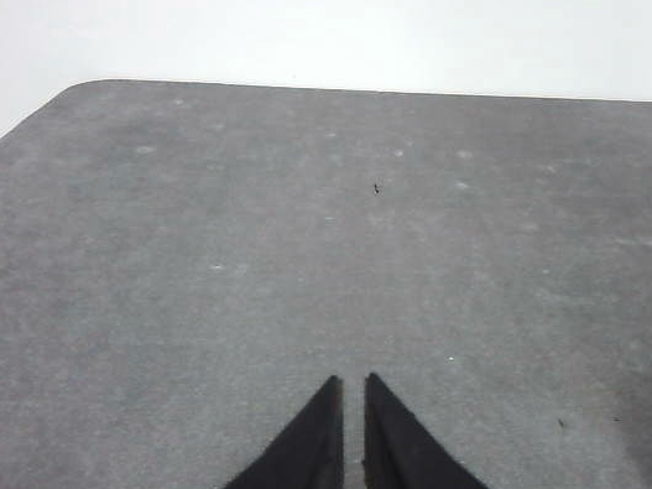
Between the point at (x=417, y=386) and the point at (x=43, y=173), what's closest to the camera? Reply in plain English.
The point at (x=417, y=386) is closer.
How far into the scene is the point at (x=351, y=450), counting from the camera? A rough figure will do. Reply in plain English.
25 centimetres.
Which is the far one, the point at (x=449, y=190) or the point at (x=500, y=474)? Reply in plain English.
the point at (x=449, y=190)
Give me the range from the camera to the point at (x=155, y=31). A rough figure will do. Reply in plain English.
That's 67 centimetres.
